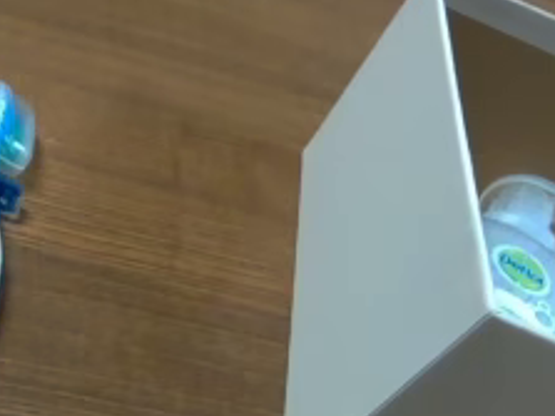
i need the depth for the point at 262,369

297 mm

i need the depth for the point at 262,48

454 mm

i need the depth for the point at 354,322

265 mm

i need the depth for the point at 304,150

403 mm

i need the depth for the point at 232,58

433 mm

